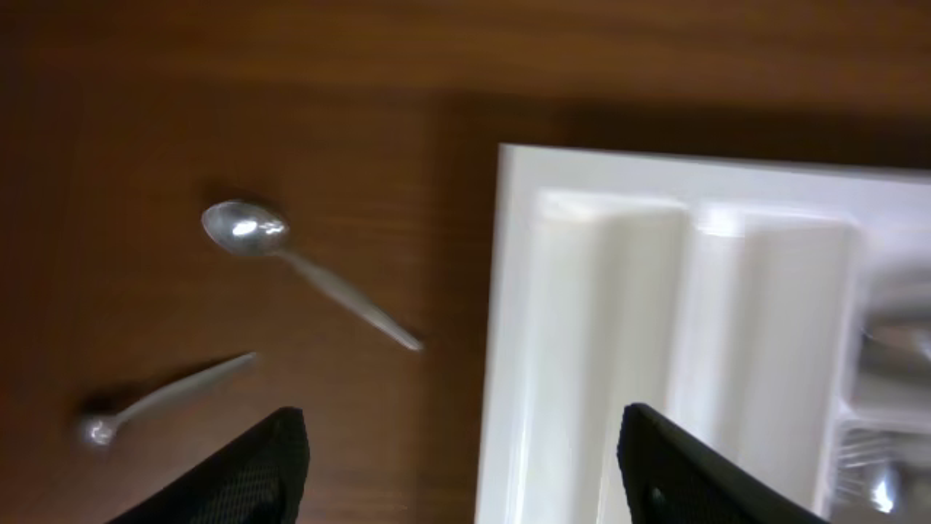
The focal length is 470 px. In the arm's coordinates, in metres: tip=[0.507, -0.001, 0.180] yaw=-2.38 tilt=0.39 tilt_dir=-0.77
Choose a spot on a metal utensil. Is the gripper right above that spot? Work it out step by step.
Metal utensil: pixel (243, 226)
Going straight down, the gripper lands at: (470, 298)
Error right in the picture ≈ -0.130 m
Error up in the picture ≈ 0.042 m
Picture right, in the arm's axes = (cos(yaw), sin(yaw)) = (cos(-2.38), sin(-2.38)) = (-0.724, -0.690)
Picture up, in the arm's axes = (-sin(yaw), cos(yaw)) = (0.690, -0.724)
Move = error right · picture right + error up · picture up = -0.130 · (-0.724, -0.690) + 0.042 · (0.690, -0.724) = (0.123, 0.059) m
Target = tip + move = (0.507, -0.001) + (0.123, 0.059) = (0.630, 0.058) m
Length of the move = √(0.123² + 0.059²) = 0.136 m
Lined up (within 0.02 m)? 0.136 ≥ 0.02, so no
